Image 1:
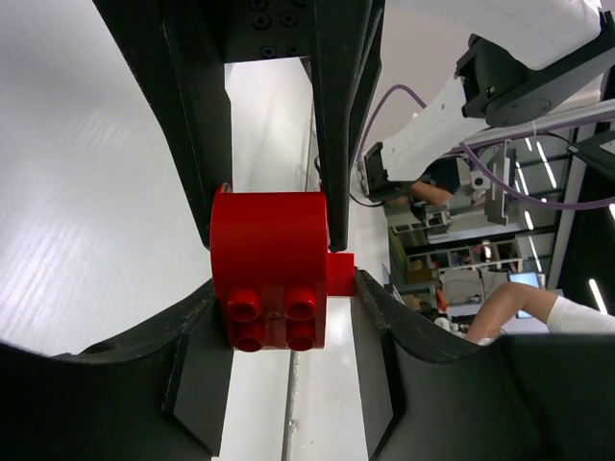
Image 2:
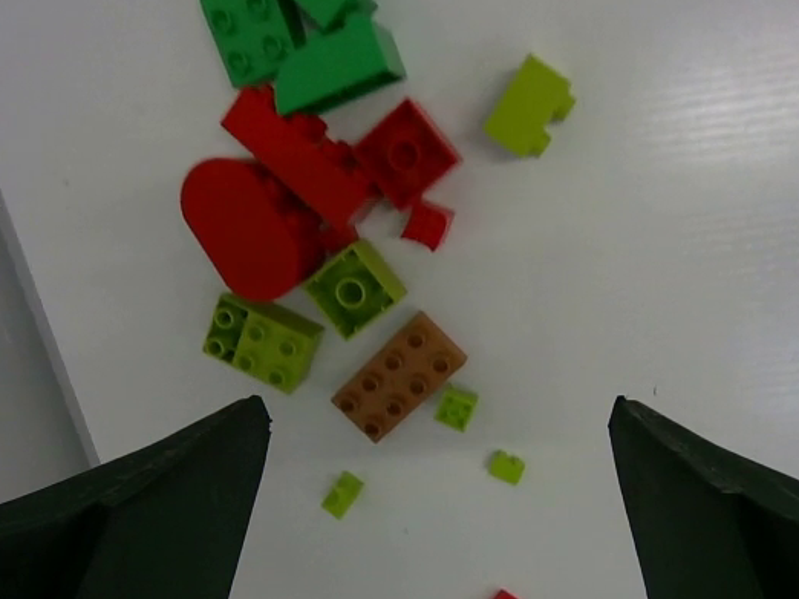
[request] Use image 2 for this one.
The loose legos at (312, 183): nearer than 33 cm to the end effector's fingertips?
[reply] Yes.
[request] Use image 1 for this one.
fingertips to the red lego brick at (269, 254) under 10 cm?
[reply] Yes.
